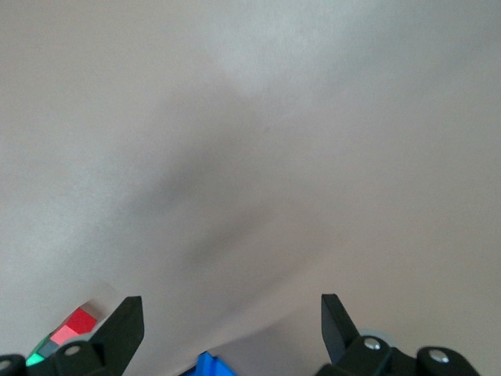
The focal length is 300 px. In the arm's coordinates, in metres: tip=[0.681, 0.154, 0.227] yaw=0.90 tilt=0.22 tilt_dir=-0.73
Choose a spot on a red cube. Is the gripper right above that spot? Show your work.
Red cube: at (79, 321)
Going straight down, the gripper lands at: (244, 176)
Gap right in the image ~ -0.236 m
Gap up in the image ~ -0.206 m
Image right, in the arm's axes = (cos(yaw), sin(yaw)) = (cos(0.90), sin(0.90)) = (0.622, 0.783)
Image up, in the arm's axes = (-sin(yaw), cos(yaw)) = (-0.783, 0.622)
Move = gap right * image right + gap up * image up = -0.236 * (0.622, 0.783) + (-0.206) * (-0.783, 0.622) = (0.015, -0.313) m
New position = tip + move = (0.681, 0.154) + (0.015, -0.313) = (0.696, -0.159) m
Length of the move = sqrt(0.015**2 + (-0.313)**2) = 0.313 m
Lined up (within 0.02 m)? 0.313 >= 0.02, so no
